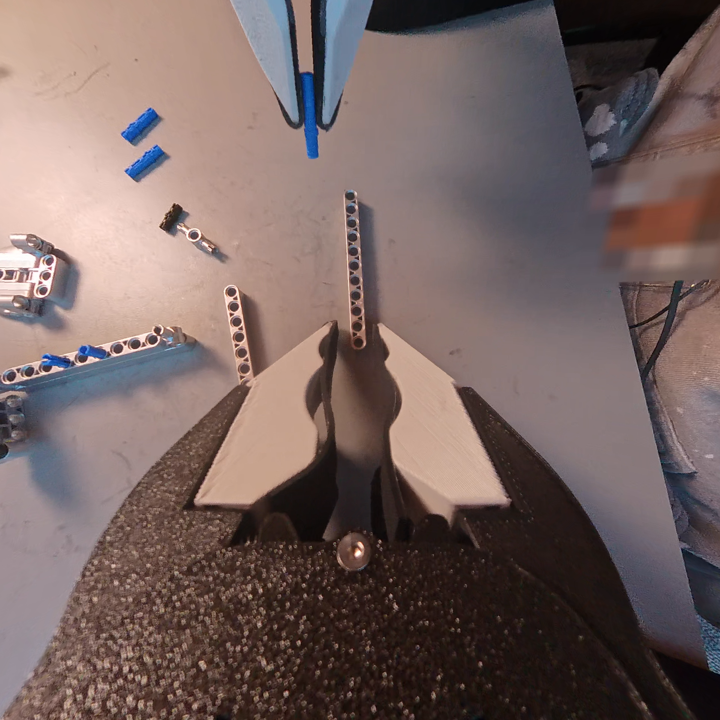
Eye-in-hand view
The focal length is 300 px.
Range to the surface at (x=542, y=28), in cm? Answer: 18.7 centimeters, roughly.
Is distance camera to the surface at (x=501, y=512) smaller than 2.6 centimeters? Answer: no
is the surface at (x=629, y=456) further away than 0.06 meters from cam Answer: yes
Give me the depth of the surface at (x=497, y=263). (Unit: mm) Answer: Maybe 162 millimeters.
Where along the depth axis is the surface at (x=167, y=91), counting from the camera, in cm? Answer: 18.1 centimeters from the camera.
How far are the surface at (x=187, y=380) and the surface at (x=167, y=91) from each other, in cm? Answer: They're about 17.6 centimeters apart.
